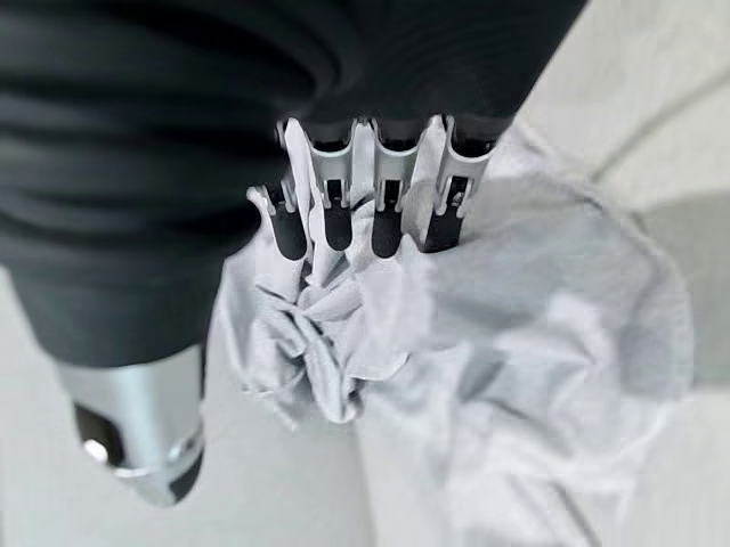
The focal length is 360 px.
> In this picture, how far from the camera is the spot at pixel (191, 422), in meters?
0.082 meters
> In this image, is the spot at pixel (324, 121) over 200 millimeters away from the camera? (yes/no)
no
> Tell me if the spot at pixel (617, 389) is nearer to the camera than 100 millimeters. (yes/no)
no
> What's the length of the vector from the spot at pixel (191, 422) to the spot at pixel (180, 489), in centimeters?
2.2 centimeters
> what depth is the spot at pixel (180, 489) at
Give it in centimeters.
9.0 centimeters
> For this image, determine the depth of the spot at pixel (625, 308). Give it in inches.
7.0 inches
